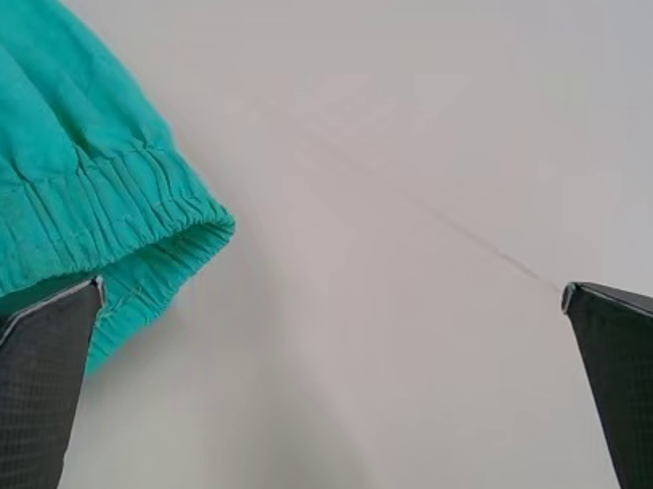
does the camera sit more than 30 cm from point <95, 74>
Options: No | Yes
No
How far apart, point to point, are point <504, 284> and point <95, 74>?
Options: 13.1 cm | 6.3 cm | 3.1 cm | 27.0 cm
13.1 cm
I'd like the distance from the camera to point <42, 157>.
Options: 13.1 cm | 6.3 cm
13.1 cm
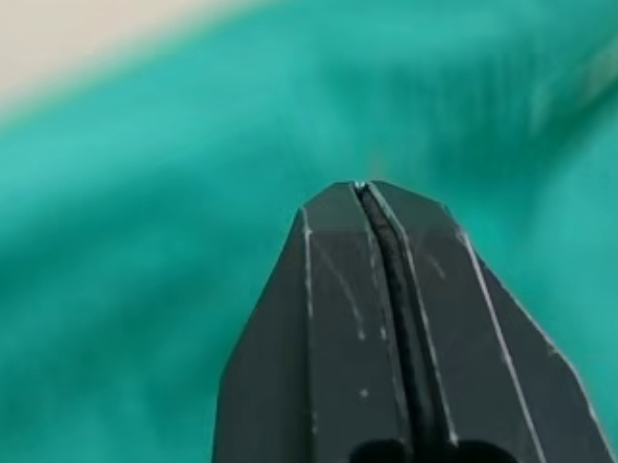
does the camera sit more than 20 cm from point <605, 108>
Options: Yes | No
No
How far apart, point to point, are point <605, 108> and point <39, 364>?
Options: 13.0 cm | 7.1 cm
13.0 cm
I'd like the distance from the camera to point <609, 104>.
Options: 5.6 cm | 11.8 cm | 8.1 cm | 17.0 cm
17.0 cm
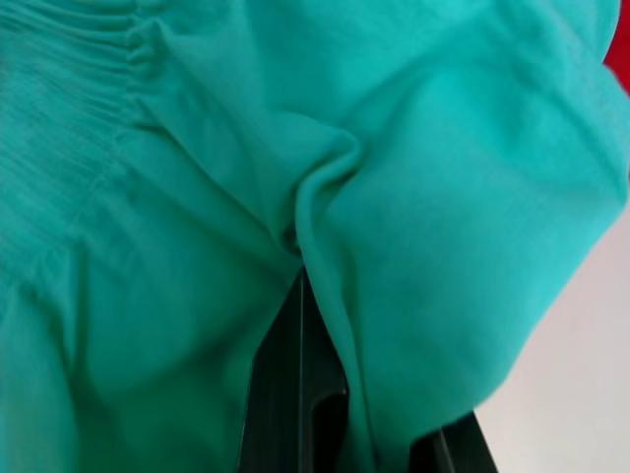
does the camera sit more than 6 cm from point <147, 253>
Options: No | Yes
Yes
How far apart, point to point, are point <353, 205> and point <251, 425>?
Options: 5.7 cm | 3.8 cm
3.8 cm
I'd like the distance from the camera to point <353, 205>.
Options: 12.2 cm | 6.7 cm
6.7 cm
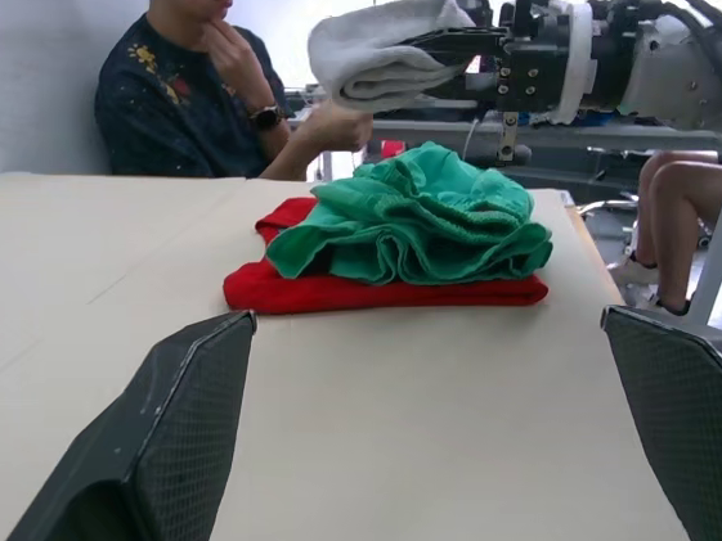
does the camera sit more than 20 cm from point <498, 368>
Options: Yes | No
Yes
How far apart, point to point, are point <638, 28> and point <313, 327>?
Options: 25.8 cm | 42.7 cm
25.8 cm
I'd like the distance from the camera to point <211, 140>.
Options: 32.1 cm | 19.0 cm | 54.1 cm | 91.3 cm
91.3 cm
